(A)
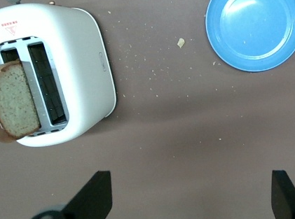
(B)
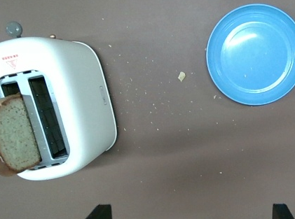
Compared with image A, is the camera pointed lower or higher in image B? higher
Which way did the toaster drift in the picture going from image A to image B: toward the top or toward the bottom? toward the bottom
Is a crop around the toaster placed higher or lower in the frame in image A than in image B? higher
